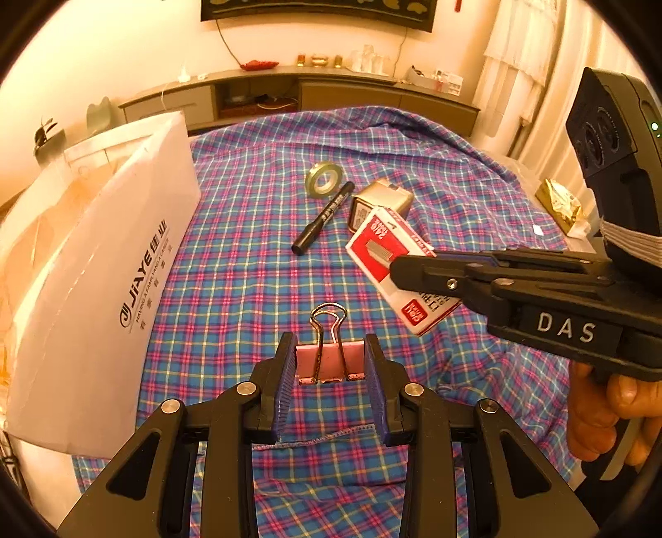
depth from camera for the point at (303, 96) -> The depth is 1142 millimetres.
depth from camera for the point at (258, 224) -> The depth is 269 millimetres.
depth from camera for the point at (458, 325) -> The depth is 206 millimetres.
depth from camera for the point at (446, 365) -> The depth is 177 millimetres.
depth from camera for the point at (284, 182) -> The depth is 322 millimetres.
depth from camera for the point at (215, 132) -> The depth is 359 millimetres.
